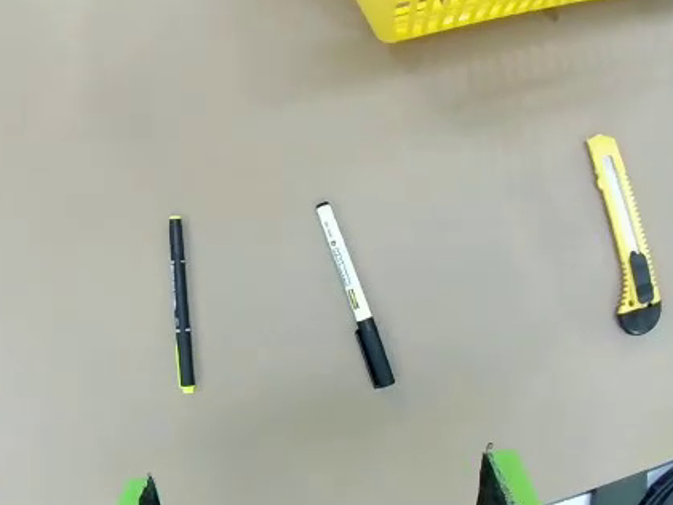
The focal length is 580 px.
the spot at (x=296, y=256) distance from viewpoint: 16 inches
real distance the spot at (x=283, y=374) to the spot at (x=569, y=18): 14 inches
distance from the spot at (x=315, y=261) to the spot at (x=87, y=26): 11 inches
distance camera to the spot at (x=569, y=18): 16 inches
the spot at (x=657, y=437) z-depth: 15 inches
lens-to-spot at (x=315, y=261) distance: 16 inches
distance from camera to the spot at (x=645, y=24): 16 inches
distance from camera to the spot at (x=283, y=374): 16 inches
